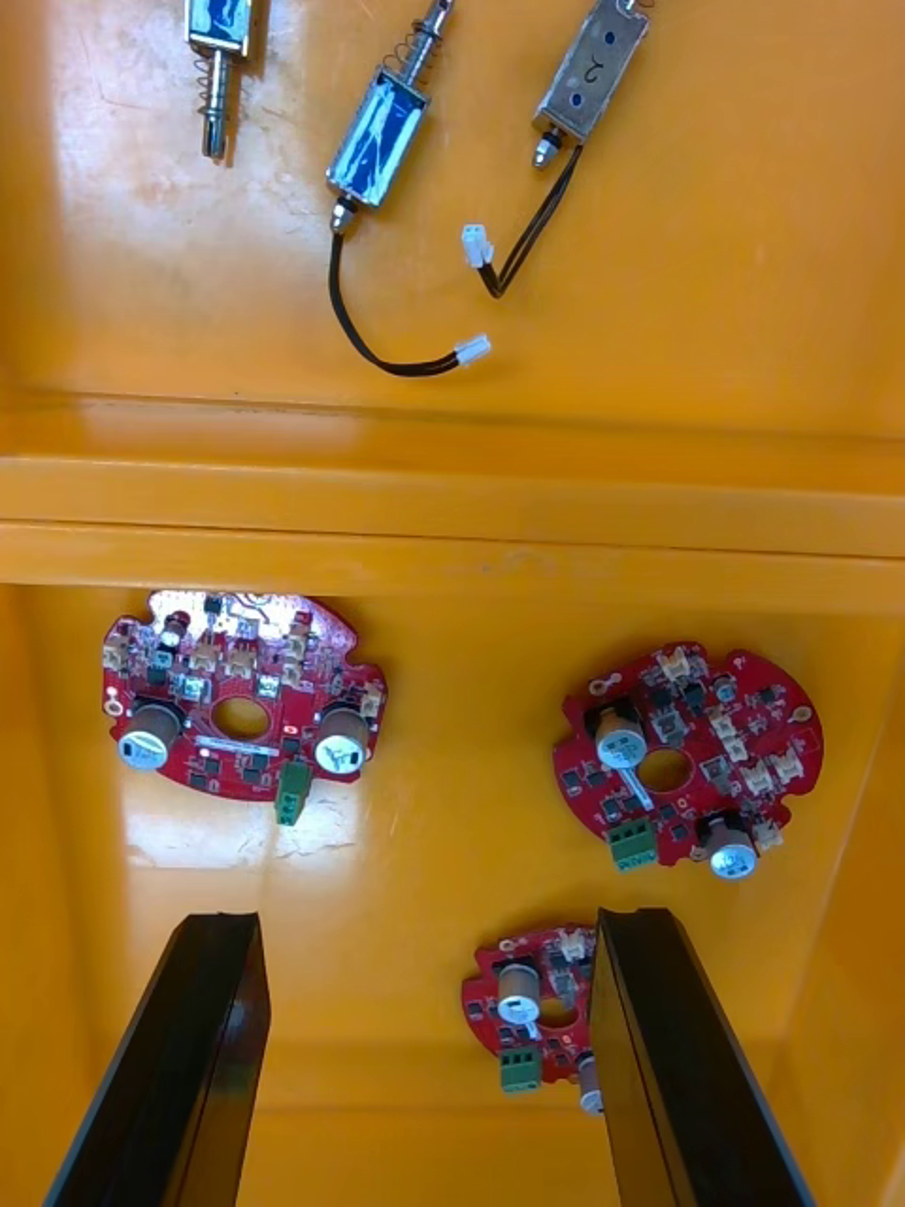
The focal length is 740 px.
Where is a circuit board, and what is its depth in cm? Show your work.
Pixel: (743, 736)
Endpoints: (554, 769), (820, 735)
Apparent span = sqrt((820 - 554)^2 + (769 - 735)^2) = 268 px
True span ≈ 9.1 cm
Distance = focal length * true span / apparent span = 740 * 9.1 / 268 = 25.1 cm
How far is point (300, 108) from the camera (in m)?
0.194
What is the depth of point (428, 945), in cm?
29.7
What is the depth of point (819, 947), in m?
0.301
